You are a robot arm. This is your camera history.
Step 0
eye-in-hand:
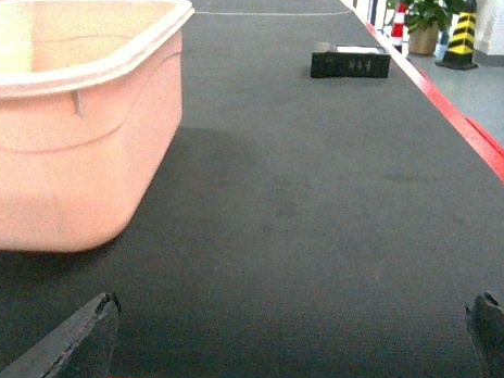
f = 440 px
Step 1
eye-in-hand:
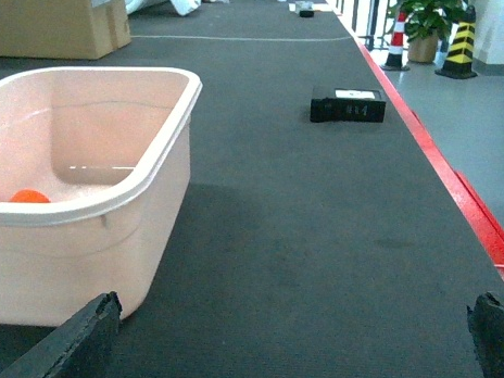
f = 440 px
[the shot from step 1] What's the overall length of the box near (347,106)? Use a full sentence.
The overall length of the box near (347,106) works out to 14.2 centimetres.
